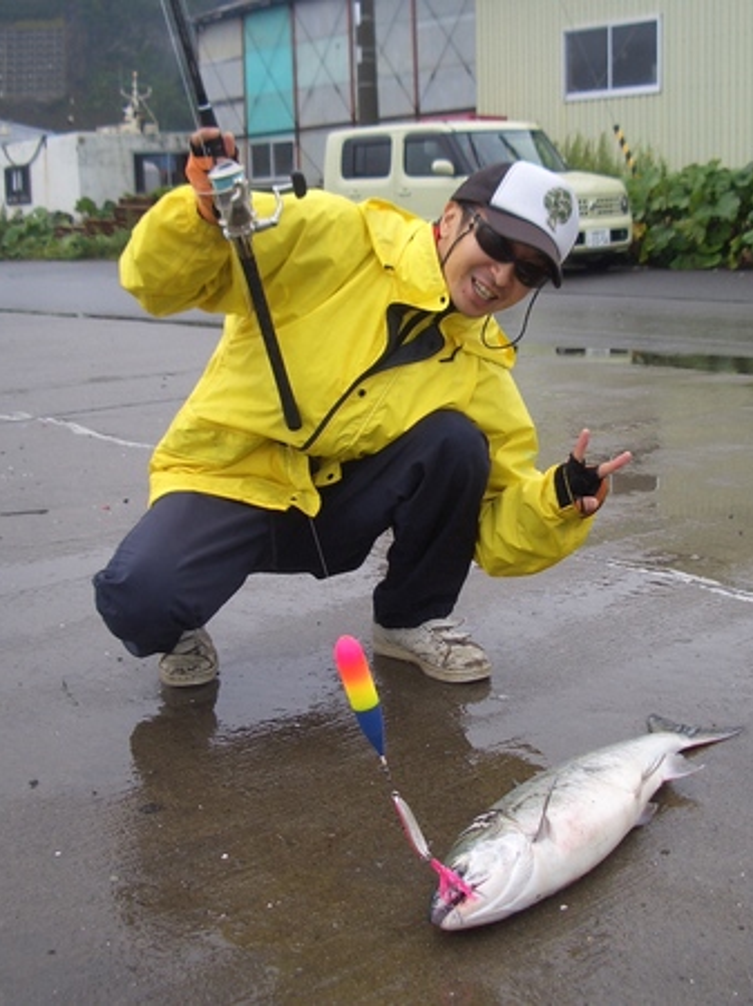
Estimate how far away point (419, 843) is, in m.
2.596
